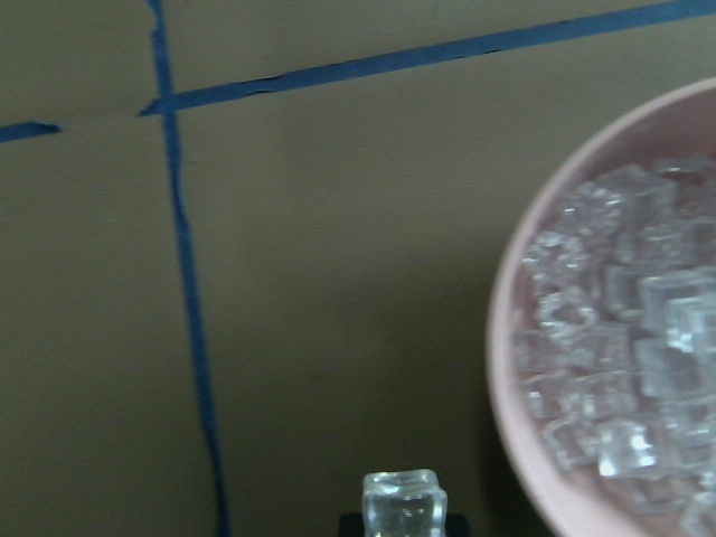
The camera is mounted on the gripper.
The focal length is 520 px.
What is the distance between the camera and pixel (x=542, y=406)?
9.2 in.
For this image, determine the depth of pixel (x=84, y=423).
12.8 in.
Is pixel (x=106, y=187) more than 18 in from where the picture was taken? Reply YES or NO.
NO.
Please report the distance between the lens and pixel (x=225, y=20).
12.1 in.
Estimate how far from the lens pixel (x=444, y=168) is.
11.3 in.
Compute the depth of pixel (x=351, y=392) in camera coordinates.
11.7 in.
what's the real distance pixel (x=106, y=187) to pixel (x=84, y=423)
5.9 in.
